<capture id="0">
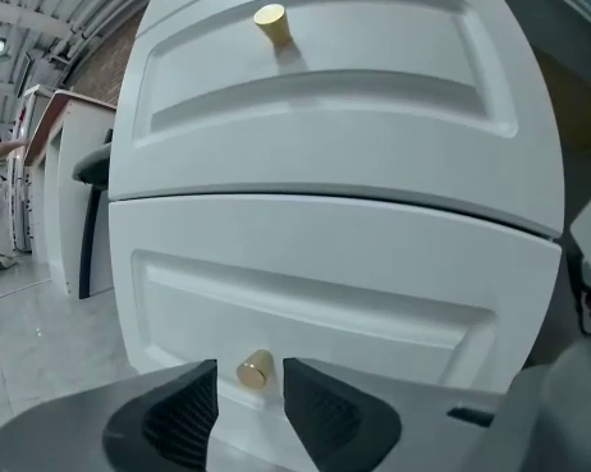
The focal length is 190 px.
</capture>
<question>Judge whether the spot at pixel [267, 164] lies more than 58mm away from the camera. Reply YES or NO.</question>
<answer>YES.</answer>
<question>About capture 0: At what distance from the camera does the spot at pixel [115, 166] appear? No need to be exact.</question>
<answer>143mm.</answer>
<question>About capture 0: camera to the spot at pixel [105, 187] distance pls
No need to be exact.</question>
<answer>436mm.</answer>
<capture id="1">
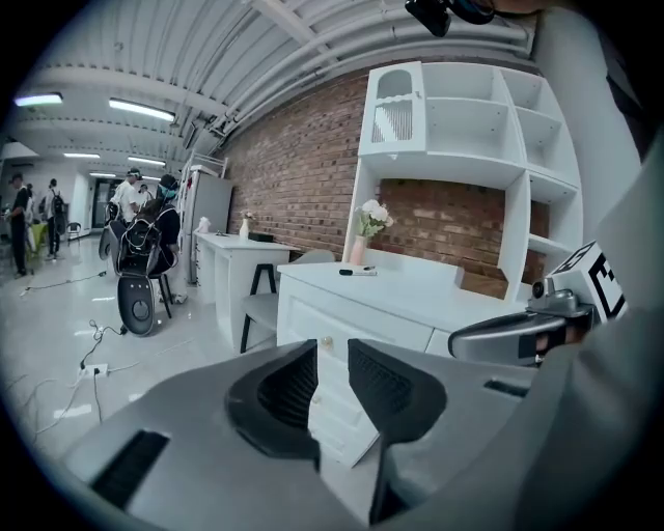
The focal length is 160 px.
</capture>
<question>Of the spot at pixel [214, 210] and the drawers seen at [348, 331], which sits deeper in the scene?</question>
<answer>The spot at pixel [214, 210].</answer>
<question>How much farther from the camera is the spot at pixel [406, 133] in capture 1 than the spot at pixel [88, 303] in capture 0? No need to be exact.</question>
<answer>137mm.</answer>
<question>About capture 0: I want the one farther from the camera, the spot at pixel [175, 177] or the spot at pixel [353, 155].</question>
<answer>The spot at pixel [175, 177].</answer>
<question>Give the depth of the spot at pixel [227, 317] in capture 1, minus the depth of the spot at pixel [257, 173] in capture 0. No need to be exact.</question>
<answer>901mm.</answer>
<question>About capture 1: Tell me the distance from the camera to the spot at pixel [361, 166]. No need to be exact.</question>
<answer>662mm.</answer>
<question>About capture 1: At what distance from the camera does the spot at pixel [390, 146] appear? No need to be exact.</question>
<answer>551mm.</answer>
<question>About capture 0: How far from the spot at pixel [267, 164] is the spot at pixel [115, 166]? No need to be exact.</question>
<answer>169mm.</answer>
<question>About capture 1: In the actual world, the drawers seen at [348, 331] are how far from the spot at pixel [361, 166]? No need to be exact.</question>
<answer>705mm.</answer>
